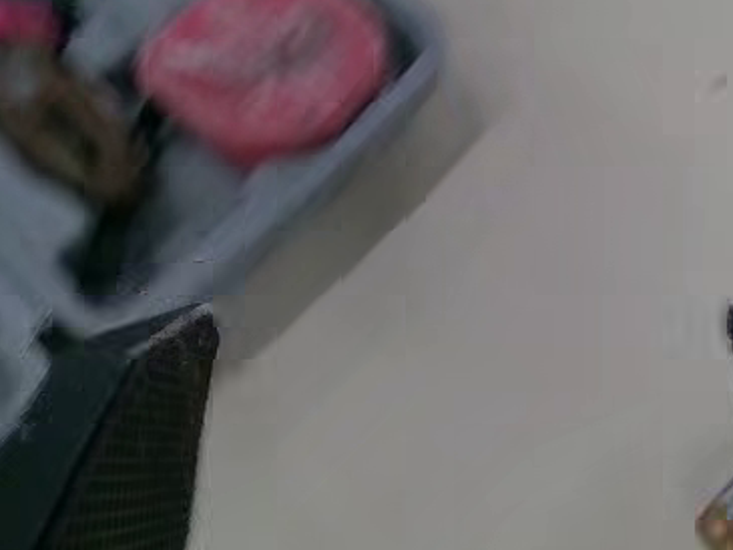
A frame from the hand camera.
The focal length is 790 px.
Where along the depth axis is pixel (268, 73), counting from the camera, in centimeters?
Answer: 19.9 centimeters.
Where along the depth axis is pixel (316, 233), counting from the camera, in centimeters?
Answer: 20.1 centimeters.
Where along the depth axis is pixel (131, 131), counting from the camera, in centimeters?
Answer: 20.7 centimeters.
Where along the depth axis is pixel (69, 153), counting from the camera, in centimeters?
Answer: 20.0 centimeters.
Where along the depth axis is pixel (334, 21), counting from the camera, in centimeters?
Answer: 20.5 centimeters.
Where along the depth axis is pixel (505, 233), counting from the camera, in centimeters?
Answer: 19.9 centimeters.
